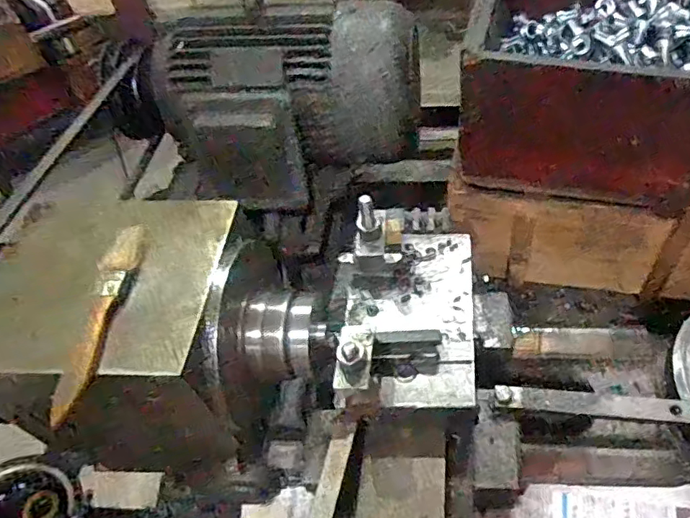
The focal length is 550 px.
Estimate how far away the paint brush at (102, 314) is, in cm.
37.3
